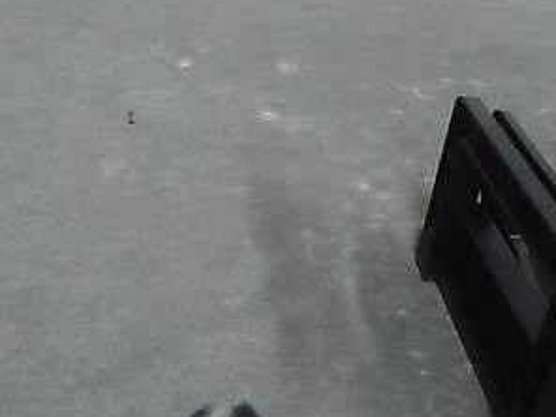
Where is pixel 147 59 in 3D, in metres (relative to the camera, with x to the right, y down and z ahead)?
(-0.083, -0.095, 0.541)

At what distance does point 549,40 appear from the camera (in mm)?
636

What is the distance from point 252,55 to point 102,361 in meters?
0.309

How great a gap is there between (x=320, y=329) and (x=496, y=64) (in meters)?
0.322

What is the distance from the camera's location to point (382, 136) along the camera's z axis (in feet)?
1.573

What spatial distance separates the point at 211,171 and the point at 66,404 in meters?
0.171

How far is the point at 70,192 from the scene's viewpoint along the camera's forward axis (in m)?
0.396

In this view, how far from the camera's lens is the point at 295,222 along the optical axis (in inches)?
15.46

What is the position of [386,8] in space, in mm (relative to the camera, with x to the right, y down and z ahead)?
(82, -154, 667)

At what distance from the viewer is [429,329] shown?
0.336 meters

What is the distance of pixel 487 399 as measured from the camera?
306 millimetres

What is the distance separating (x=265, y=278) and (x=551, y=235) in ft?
0.433

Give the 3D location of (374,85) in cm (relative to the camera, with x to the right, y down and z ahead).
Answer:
(6.0, -7.7, 53.9)

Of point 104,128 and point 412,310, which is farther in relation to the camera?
point 104,128

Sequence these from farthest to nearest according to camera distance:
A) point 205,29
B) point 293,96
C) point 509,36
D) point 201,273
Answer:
point 509,36 > point 205,29 > point 293,96 > point 201,273

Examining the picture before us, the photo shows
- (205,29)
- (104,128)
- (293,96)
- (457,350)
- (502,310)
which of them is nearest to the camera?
(502,310)

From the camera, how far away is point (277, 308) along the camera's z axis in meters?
0.336

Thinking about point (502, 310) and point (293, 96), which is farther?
point (293, 96)

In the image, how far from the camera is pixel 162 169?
1.383 feet

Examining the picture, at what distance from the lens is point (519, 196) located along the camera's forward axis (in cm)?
27.6

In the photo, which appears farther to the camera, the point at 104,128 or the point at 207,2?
the point at 207,2

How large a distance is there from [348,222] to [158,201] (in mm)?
89

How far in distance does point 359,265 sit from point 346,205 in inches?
1.97
